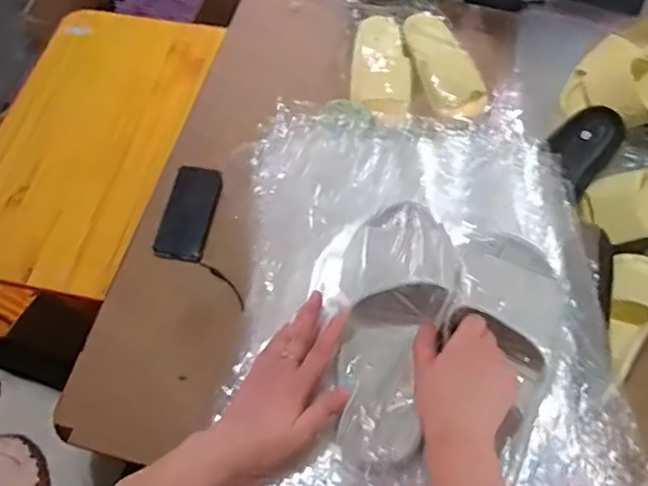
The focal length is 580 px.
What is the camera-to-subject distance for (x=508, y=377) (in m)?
0.511

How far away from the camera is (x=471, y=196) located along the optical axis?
0.655 metres

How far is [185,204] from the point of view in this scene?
95.3cm

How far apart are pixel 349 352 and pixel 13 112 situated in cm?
86.7

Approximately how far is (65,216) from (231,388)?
22.27 inches

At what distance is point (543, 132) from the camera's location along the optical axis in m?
0.983

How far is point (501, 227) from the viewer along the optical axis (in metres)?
0.642

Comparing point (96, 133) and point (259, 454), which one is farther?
point (96, 133)

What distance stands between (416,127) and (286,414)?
0.372m

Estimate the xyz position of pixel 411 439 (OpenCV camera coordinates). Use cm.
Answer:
(7.9, 17.9, 53.1)

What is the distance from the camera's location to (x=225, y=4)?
1.508 meters

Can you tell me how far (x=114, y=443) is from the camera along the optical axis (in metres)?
0.824

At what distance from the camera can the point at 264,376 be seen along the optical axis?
560 millimetres

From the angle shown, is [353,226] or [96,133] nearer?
[353,226]

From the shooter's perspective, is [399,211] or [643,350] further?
[643,350]

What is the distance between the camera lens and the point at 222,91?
46.30 inches

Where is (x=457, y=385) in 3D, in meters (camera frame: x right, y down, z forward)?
(0.116, 0.124, 0.508)

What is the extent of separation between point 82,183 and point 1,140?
176mm

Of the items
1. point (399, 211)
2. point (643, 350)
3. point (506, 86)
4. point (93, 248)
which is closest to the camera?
point (399, 211)

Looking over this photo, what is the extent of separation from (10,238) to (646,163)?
104.6 cm

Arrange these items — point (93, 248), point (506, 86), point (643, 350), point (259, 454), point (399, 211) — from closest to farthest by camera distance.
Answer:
point (259, 454) < point (399, 211) < point (643, 350) < point (93, 248) < point (506, 86)

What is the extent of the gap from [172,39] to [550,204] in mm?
833

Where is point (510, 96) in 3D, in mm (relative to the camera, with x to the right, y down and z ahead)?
(340, -266, 1054)
